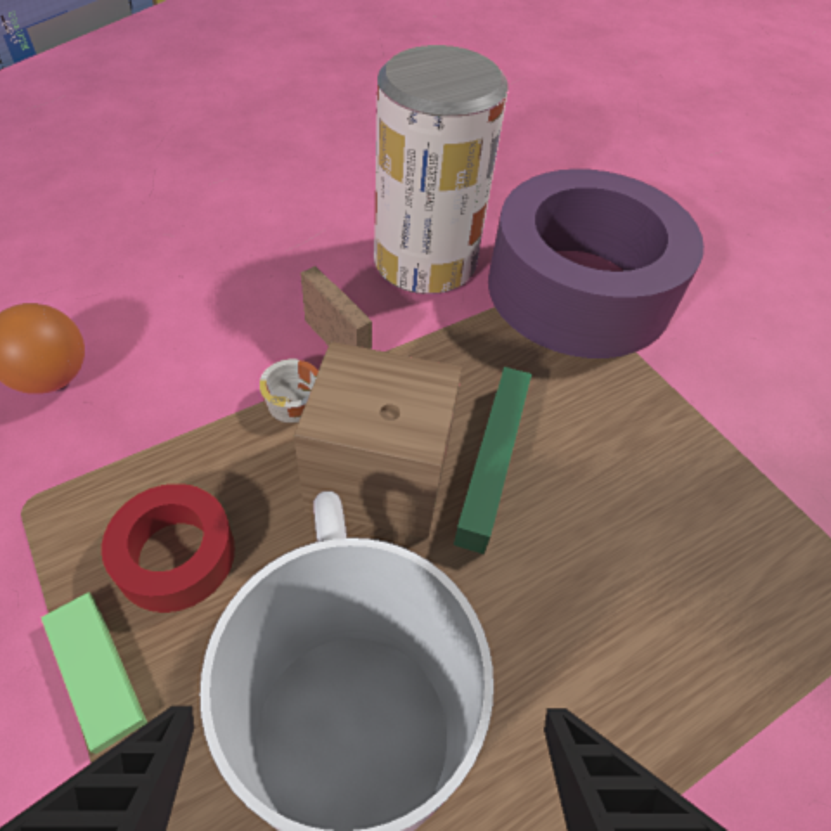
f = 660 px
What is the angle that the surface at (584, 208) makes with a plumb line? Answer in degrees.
About 0°
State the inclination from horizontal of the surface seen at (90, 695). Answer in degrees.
About 0°
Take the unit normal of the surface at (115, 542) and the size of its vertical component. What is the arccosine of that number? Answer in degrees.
About 0°
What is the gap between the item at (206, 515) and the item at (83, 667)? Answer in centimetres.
About 1 cm
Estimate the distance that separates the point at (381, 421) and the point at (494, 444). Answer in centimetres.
About 7 cm
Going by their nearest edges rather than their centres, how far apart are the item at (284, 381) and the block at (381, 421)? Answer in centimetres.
About 1 cm
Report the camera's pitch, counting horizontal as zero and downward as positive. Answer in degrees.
About 53°
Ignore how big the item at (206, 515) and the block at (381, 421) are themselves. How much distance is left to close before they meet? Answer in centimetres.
About 3 cm
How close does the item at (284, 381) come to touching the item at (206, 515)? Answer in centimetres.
About 6 cm
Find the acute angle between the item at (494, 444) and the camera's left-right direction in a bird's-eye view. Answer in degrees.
About 73°
